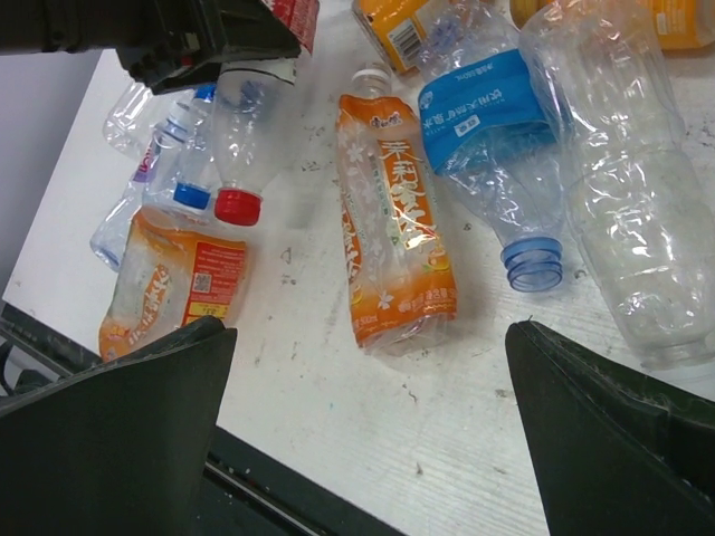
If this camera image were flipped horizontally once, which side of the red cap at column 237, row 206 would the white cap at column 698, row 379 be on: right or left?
left

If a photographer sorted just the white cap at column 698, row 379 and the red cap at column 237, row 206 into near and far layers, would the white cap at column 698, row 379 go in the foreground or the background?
the foreground

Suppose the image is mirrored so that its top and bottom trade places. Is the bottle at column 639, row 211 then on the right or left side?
right

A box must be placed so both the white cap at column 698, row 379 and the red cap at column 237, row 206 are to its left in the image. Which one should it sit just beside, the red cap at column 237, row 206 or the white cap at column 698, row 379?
the white cap

